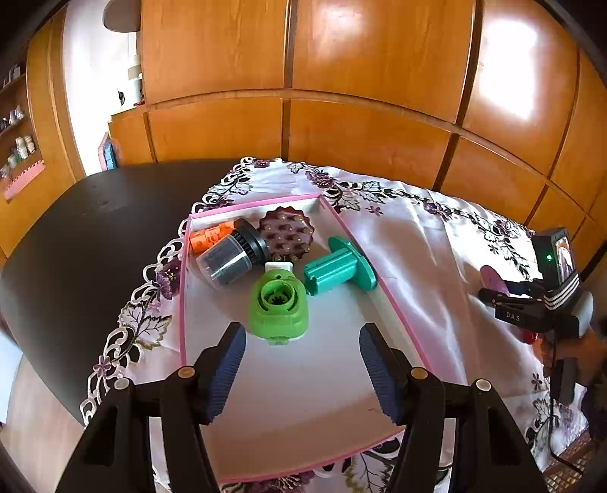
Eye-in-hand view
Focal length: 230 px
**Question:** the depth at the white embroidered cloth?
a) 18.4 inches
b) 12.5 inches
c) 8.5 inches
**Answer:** b)

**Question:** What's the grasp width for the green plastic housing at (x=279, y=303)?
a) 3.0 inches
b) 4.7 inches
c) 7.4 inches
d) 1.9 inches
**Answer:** d)

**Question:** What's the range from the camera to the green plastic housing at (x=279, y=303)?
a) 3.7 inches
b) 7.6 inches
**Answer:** b)

